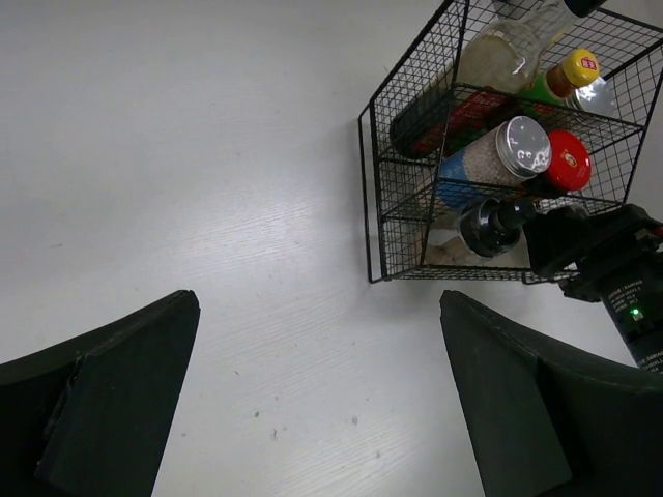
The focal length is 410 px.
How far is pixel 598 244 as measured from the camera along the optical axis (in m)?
0.339

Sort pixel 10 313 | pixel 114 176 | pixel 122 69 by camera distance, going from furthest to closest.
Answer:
pixel 122 69 > pixel 114 176 > pixel 10 313

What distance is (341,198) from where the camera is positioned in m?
0.501

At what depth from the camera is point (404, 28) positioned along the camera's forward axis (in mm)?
603

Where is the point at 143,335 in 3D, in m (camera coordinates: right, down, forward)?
(-0.051, 0.022, 0.107)

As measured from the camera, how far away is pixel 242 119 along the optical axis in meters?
0.478

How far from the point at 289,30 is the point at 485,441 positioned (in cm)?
55.4

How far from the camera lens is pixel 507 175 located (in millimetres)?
379

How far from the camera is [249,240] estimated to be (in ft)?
1.474

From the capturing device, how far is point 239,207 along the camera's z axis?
0.453m

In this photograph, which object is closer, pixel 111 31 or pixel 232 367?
pixel 232 367

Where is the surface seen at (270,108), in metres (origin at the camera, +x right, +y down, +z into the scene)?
(-0.078, -0.179, 0.495)

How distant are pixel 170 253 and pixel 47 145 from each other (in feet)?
0.522

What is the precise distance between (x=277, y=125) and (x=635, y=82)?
0.563 meters

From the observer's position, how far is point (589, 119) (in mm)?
415

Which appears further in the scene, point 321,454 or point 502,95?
point 321,454

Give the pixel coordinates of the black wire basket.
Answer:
(366, 192)

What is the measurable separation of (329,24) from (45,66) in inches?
13.69
